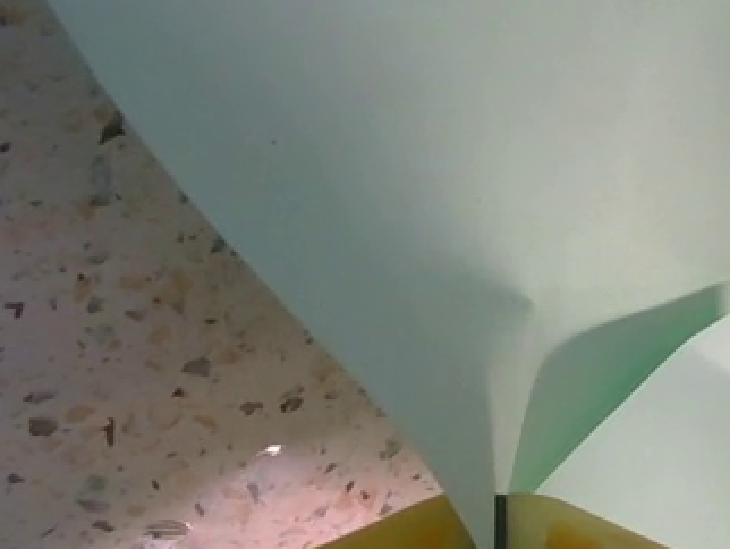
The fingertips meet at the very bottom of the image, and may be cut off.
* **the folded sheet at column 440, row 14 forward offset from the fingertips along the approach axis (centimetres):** 3.7
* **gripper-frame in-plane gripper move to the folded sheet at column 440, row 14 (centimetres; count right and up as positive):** -0.7, +4.6
